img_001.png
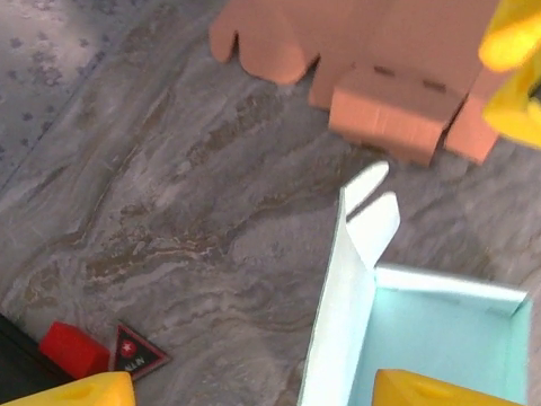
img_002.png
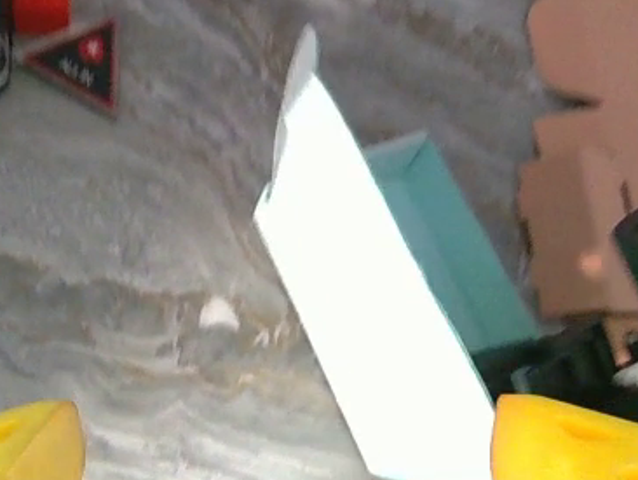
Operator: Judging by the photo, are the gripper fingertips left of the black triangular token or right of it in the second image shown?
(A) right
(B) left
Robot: A
